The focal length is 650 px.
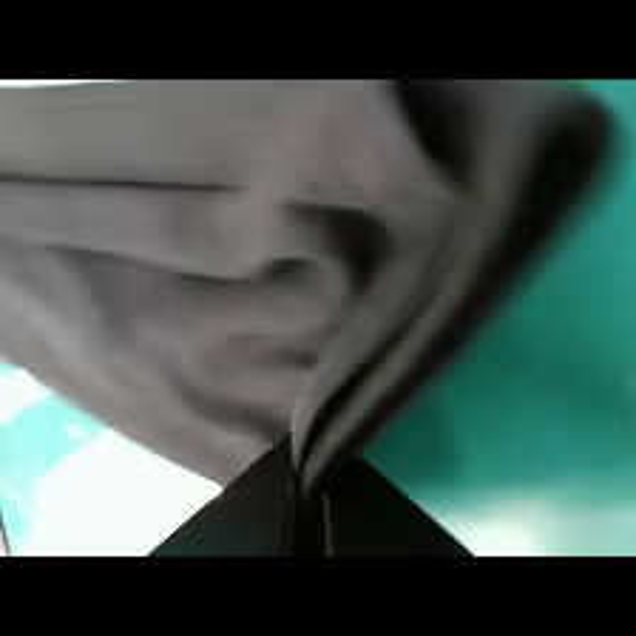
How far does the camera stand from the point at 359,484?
0.133 meters

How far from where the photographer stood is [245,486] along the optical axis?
132 mm

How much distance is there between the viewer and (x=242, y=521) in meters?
0.115

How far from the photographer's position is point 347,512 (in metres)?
0.122
